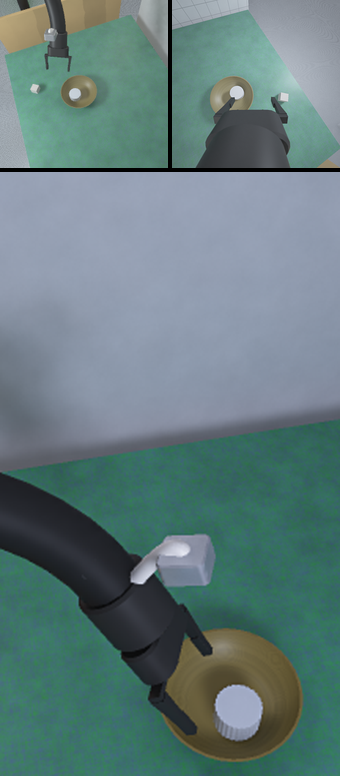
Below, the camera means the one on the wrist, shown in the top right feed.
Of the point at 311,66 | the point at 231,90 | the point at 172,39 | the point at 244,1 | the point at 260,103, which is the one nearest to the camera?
the point at 231,90

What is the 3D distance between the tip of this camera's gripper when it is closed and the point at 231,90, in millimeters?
163

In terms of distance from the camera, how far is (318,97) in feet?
4.372

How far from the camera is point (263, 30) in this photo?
5.670 feet

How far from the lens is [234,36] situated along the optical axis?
43.1cm

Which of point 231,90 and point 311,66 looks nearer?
point 231,90

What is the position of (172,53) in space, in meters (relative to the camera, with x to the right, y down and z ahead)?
(-0.411, -0.149, 0.377)

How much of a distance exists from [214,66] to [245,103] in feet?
0.778

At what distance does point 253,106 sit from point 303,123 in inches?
8.47

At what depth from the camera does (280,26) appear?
1791 mm

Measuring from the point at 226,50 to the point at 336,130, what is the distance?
1850 mm

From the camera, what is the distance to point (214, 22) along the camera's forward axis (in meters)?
0.453

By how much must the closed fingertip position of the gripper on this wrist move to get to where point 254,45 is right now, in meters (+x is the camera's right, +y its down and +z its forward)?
(0.001, -0.247, 0.250)

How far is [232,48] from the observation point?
1.329 feet

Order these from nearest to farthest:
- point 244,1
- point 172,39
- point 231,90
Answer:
point 231,90 < point 172,39 < point 244,1

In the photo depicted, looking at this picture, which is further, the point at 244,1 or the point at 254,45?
the point at 244,1

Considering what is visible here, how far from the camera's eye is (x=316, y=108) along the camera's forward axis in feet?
4.190

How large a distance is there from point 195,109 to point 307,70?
1.746 meters

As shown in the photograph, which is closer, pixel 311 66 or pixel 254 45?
pixel 254 45

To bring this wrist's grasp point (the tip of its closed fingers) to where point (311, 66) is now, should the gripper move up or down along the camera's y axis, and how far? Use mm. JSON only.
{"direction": "up", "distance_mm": 388}

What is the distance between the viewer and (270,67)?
15.08 inches

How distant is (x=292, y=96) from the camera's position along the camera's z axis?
34.6cm

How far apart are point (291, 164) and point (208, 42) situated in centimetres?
65.2

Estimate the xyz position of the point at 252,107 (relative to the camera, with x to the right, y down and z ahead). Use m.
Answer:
(-0.016, 0.099, 0.323)

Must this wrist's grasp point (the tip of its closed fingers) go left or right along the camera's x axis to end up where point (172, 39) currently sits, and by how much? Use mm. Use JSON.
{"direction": "left", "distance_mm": 433}

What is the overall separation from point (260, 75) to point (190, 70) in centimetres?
32.8

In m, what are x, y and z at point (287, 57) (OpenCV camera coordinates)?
(0.630, -0.545, 1.549)
